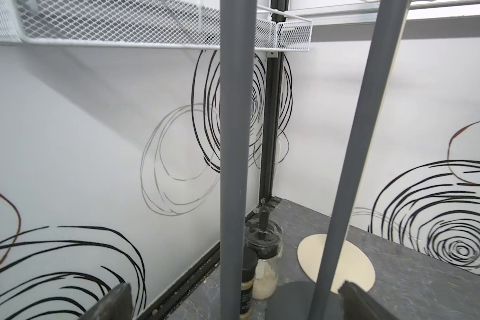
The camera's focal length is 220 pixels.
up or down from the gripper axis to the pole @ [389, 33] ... up
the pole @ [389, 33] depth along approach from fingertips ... 138 mm
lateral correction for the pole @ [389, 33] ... right
